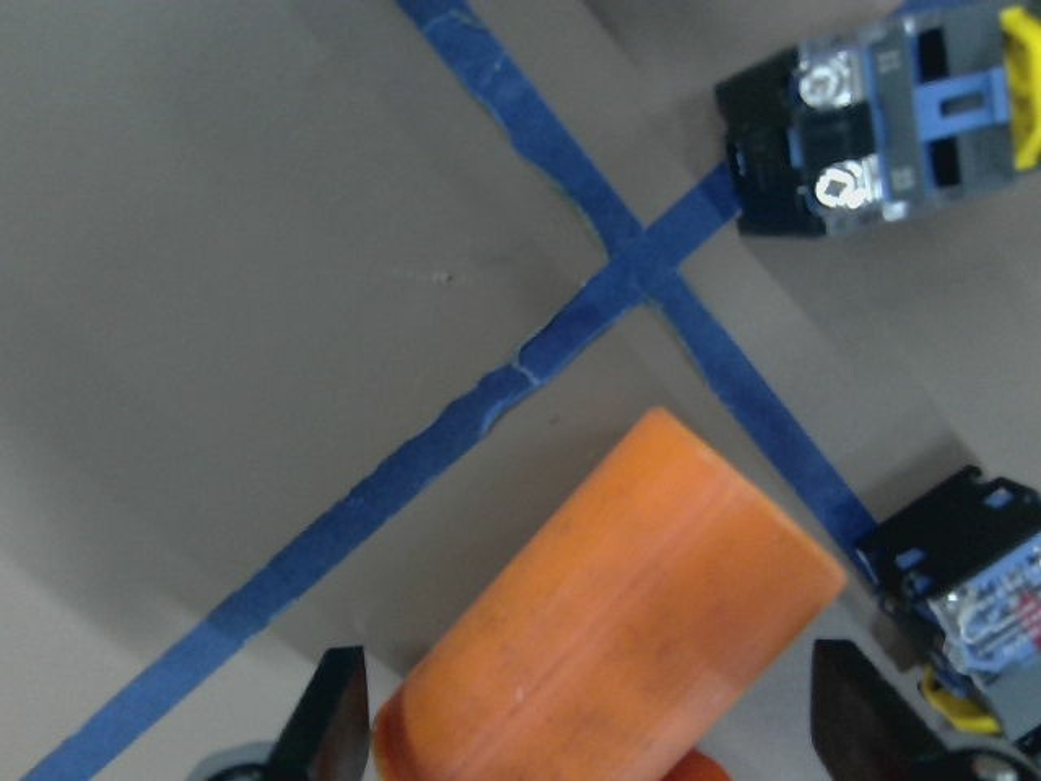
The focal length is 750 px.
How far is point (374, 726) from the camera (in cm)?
14.1
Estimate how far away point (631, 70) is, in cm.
14.3
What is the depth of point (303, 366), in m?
0.146
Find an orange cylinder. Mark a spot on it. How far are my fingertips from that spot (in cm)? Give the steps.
Where the fingertips would meet: pixel (583, 664), depth: about 16.0 cm
Orange cylinder: pixel (667, 584), depth: about 12.5 cm
Ahead = object depth - fingertip depth = 12.5 - 16.0 = -3.5 cm
Right of the fingertips: about 1.1 cm
Down from the fingertips: about -2.6 cm
Total distance = sqrt(ahead^2 + right^2 + down^2) = sqrt((-3.5)^2 + 1.1^2 + (-2.6)^2) = 4.5 cm
